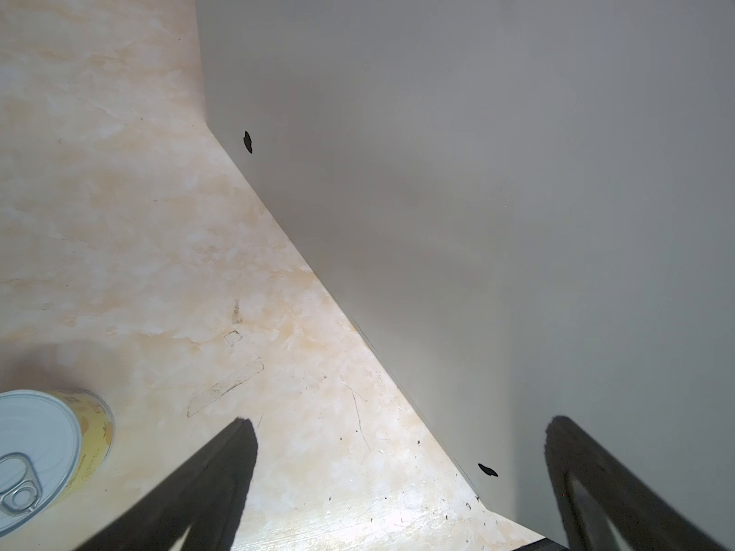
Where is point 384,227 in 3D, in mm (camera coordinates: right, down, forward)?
(13, -32, 212)

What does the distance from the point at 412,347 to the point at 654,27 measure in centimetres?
24.2

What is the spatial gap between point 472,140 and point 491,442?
0.787 feet

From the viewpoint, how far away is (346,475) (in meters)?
0.32

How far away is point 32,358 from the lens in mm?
268

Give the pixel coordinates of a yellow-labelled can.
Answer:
(19, 458)

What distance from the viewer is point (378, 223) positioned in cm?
21.4

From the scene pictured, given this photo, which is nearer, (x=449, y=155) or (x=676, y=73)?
(x=676, y=73)

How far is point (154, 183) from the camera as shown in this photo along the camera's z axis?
1.084 feet

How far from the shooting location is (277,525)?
29.0cm

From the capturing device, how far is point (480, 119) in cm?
12.2

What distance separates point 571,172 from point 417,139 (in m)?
0.07

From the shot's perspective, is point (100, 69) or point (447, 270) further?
point (100, 69)

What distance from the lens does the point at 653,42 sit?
0.07 m

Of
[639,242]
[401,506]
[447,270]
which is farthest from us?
[401,506]

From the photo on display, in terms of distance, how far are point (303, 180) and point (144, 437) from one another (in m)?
0.24

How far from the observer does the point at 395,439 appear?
34.4 centimetres

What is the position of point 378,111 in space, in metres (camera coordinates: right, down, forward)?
(0.007, -0.082, 0.160)
